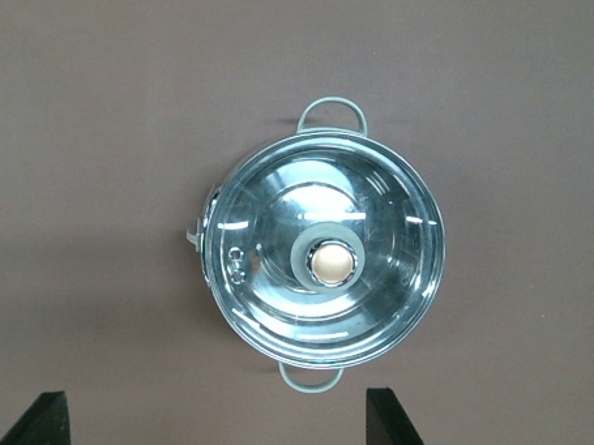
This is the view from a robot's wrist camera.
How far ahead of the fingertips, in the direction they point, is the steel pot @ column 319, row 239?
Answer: About 305mm along the axis.
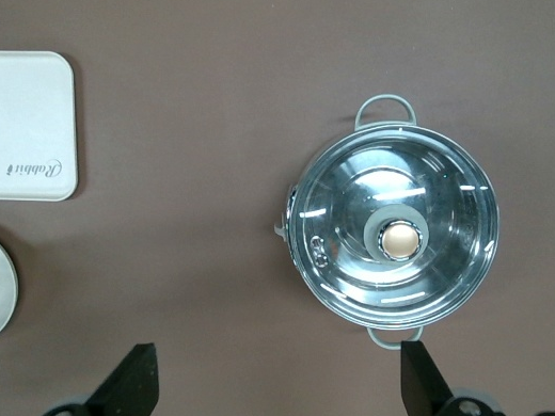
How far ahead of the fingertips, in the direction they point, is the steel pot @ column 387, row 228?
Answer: About 270mm along the axis.
